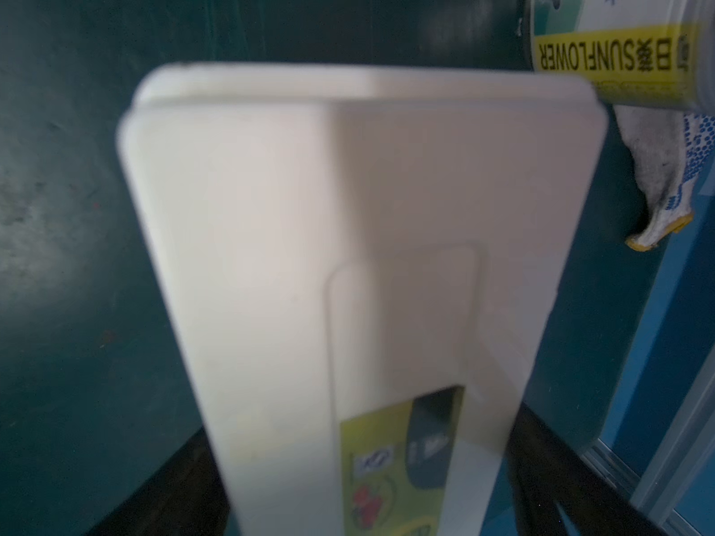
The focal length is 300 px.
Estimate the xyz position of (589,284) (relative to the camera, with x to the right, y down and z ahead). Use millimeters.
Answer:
(208, 14, 264)

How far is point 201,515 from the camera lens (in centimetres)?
7.1

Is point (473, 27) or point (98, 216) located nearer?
point (98, 216)

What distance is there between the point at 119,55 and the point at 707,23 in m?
0.189

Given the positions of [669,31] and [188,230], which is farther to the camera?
[669,31]

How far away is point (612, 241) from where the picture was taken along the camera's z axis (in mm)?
250

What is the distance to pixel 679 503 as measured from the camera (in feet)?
1.172

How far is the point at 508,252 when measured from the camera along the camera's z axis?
0.202 ft

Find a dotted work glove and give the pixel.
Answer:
(661, 177)

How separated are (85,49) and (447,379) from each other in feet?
0.461

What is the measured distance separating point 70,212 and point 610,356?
47.8 centimetres

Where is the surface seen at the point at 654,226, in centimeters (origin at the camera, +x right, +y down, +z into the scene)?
(23.6, -3.1, 23.1)

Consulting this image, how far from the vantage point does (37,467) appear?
145 millimetres

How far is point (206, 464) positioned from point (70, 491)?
147 mm

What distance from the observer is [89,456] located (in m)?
0.153

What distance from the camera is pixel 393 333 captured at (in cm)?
6.2

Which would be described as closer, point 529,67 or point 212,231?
point 212,231

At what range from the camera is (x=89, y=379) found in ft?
0.451
